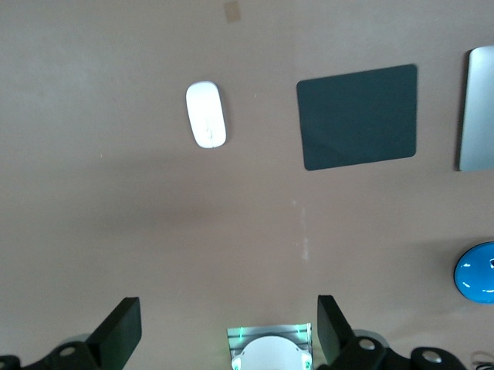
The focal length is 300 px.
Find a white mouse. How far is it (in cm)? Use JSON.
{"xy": [204, 109], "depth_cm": 51.9}
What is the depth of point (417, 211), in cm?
58.5
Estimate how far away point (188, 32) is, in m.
0.49
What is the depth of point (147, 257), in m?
0.63
